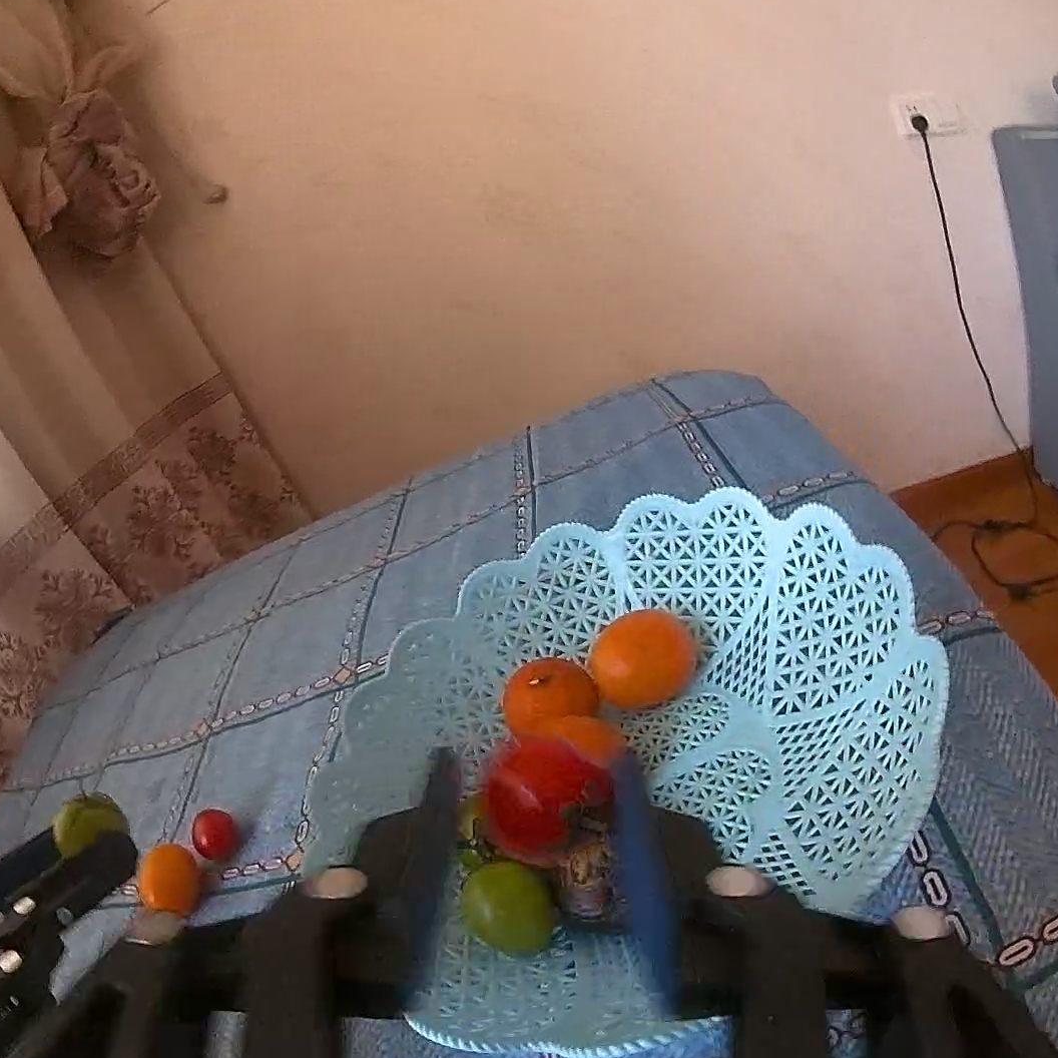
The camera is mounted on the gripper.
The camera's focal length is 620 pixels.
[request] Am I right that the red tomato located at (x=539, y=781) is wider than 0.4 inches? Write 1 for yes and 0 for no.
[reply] 1
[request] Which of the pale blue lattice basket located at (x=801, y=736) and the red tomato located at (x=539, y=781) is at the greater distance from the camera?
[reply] The pale blue lattice basket
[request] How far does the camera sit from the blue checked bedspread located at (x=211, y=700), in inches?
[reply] 16.2 inches
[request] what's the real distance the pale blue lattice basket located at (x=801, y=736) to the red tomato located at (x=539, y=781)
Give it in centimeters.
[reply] 11.3 centimeters
